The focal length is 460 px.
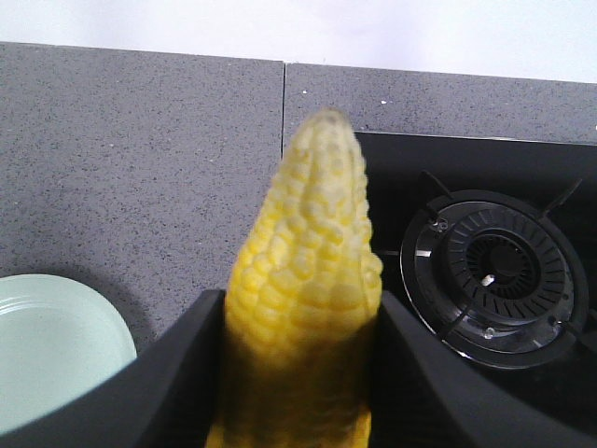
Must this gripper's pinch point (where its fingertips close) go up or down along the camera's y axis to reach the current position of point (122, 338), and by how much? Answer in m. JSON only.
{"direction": "down", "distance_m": 0.075}

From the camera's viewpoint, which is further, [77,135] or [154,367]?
[77,135]

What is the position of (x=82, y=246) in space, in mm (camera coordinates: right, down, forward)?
(-205, 35, 440)

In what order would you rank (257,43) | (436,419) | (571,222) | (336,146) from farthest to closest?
(257,43), (571,222), (336,146), (436,419)

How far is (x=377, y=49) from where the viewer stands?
1.848 feet

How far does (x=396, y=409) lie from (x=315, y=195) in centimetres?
4.6

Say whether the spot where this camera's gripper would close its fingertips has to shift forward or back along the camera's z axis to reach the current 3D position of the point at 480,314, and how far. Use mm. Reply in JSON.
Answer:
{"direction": "forward", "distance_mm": 285}

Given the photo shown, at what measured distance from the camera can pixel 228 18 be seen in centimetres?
52.8

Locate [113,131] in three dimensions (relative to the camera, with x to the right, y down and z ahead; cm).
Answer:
(-20.4, -8.8, 51.1)

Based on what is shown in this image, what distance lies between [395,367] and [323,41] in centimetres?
51.9

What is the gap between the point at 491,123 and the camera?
1.826 feet

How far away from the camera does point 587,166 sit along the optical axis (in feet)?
1.738

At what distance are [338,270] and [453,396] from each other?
3.3 centimetres

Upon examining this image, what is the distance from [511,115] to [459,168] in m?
0.120

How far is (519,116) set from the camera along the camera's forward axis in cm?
56.6

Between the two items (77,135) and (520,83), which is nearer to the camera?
(77,135)

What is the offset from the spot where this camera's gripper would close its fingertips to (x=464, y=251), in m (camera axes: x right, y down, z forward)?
(0.154, 0.008, 0.309)

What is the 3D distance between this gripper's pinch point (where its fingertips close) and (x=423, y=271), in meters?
0.342

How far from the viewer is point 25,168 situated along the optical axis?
481 mm

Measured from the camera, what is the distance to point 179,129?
517 mm

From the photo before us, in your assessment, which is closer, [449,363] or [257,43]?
[449,363]

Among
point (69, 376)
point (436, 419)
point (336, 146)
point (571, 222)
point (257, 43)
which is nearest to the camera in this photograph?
point (436, 419)

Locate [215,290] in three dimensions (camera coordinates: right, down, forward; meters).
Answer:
(-0.021, 0.020, 0.115)

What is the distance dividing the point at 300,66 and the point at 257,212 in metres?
0.216

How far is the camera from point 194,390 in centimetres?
8.4

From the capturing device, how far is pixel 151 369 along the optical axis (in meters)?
0.079

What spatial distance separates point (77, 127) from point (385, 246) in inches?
14.12
